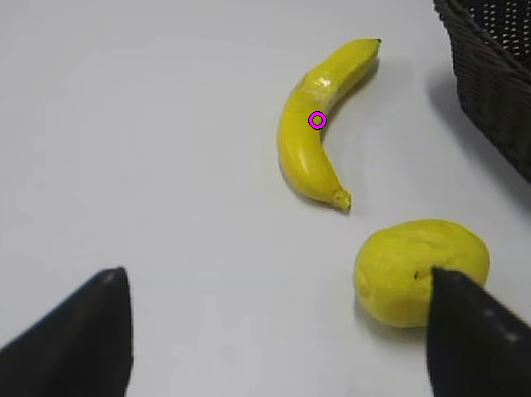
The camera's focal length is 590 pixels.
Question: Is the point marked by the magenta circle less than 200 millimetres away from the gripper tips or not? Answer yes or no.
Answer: No

